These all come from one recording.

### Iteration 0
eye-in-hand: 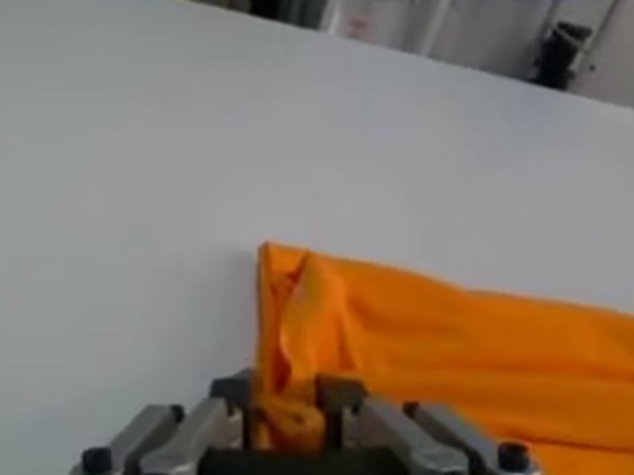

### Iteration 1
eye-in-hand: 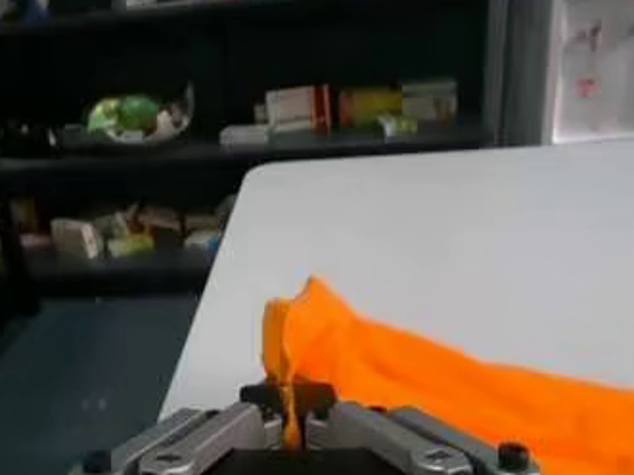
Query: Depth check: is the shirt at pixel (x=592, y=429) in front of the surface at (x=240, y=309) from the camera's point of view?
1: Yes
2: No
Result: 1
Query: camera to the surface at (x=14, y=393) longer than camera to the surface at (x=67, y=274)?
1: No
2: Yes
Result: 1
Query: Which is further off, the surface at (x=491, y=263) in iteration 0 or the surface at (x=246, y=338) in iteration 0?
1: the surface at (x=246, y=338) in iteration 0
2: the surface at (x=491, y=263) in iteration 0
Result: 2
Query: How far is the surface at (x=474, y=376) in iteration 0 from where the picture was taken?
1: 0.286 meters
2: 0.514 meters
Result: 1
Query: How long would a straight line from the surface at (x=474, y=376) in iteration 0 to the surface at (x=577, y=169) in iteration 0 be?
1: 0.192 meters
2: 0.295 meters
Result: 2
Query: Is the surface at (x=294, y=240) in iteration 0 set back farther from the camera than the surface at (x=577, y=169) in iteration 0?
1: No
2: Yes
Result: 1
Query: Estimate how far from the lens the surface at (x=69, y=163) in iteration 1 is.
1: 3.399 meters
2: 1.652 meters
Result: 2
